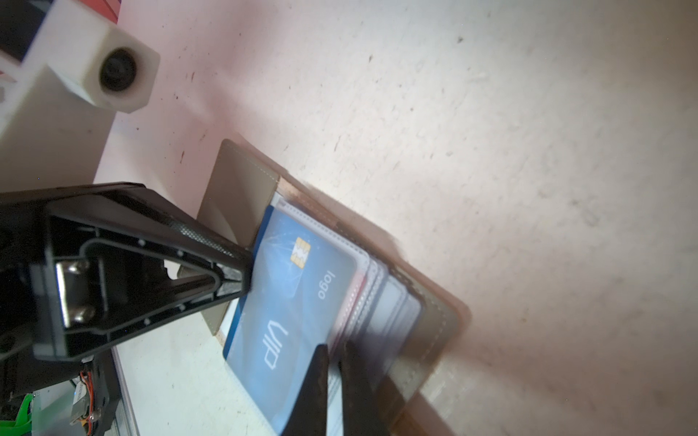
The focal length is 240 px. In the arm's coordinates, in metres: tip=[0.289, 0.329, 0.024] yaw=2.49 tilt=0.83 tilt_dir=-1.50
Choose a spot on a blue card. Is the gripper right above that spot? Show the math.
Blue card: at (298, 302)
Where the gripper would land: (349, 347)
Gap right in the picture ~ -0.018 m
Gap up in the picture ~ 0.017 m
Picture right, in the arm's axes = (cos(yaw), sin(yaw)) = (cos(2.49), sin(2.49)) = (-0.795, 0.606)
Picture up, in the arm's axes = (-sin(yaw), cos(yaw)) = (-0.606, -0.795)
Move = gap right * picture right + gap up * picture up = -0.018 * (-0.795, 0.606) + 0.017 * (-0.606, -0.795) = (0.004, -0.024) m
New position = tip + move = (0.289, 0.329) + (0.004, -0.024) = (0.293, 0.305) m
Distance to move = sqrt(0.004**2 + (-0.024)**2) = 0.024 m
Lined up (within 0.02 m)? 0.024 >= 0.02, so no
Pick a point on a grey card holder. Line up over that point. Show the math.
Grey card holder: at (434, 339)
Where the gripper would land: (349, 347)
Gap right in the picture ~ 0.036 m
Gap up in the picture ~ 0.009 m
Picture right, in the arm's axes = (cos(yaw), sin(yaw)) = (cos(2.49), sin(2.49)) = (-0.795, 0.606)
Picture up, in the arm's axes = (-sin(yaw), cos(yaw)) = (-0.606, -0.795)
Move = gap right * picture right + gap up * picture up = 0.036 * (-0.795, 0.606) + 0.009 * (-0.606, -0.795) = (-0.034, 0.015) m
New position = tip + move = (0.289, 0.329) + (-0.034, 0.015) = (0.255, 0.344) m
Distance to move = sqrt((-0.034)**2 + 0.015**2) = 0.037 m
Lined up before moving (within 0.02 m)? 0.037 >= 0.02, so no
